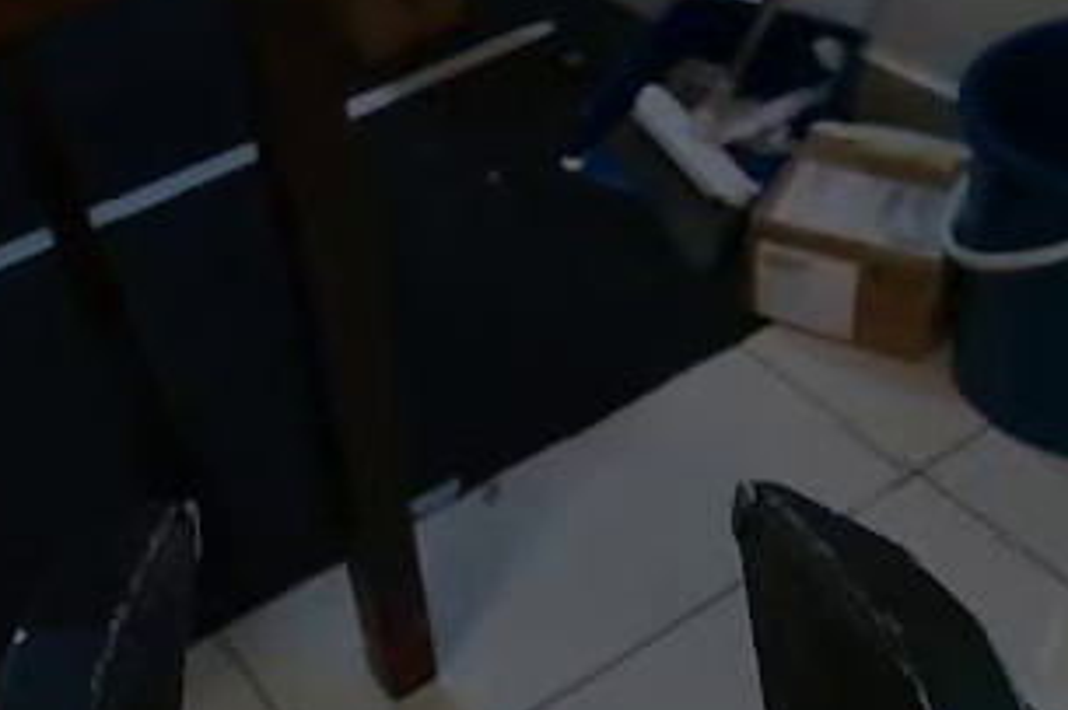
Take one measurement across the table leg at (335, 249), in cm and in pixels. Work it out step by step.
Actual size ≈ 5.2 cm
Edge pixels: (288, 258), (377, 243)
Size in pixels = √((377 - 288)² + (258 - 243)²) = 90 px
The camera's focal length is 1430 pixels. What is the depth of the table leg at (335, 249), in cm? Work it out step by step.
Distance = focal length · actual size / size in pixels = 1430 · 5.2 / 90 = 82.6 cm
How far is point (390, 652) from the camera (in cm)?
102.8
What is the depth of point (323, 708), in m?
1.058
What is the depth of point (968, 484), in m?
1.126
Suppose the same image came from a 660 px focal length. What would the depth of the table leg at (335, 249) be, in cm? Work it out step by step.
Distance = focal length · actual size / size in pixels = 660 · 5.2 / 90 = 38.1 cm
